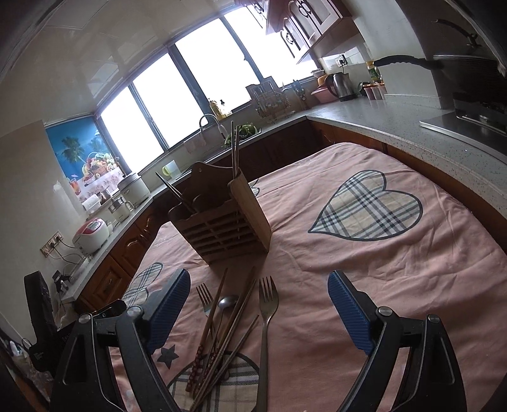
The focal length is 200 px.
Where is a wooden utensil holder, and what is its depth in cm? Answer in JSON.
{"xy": [236, 228], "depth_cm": 32.2}
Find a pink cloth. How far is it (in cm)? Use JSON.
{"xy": [418, 269], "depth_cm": 16.4}
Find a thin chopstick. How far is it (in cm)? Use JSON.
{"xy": [217, 296], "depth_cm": 29.7}
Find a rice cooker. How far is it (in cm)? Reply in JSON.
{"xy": [90, 236], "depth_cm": 98.5}
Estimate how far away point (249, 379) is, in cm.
16.4
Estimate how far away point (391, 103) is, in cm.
59.7
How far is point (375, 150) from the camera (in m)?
0.437
